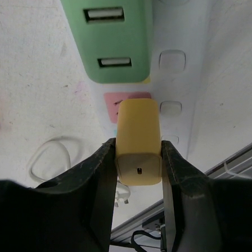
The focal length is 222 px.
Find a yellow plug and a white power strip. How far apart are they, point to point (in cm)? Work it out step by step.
Yellow plug: pixel (137, 135), depth ≈ 13.2 cm
White power strip: pixel (181, 40), depth ≈ 12.4 cm
Difference across the image ≈ 6.0 cm
Depth difference = 13.2 - 12.4 = 0.8 cm
Straight-line distance = √(difference across the image² + depth difference²) = √(6.0² + 0.8²) = 6.1 cm
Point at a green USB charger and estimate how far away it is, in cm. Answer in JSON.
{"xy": [108, 30], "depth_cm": 7.1}
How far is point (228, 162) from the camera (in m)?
0.283
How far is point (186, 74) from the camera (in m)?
0.142
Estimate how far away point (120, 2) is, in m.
0.064
